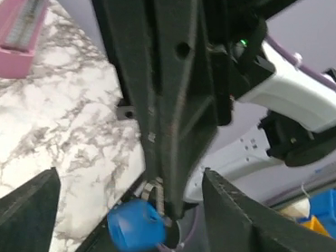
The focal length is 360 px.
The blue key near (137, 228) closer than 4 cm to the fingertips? Yes.
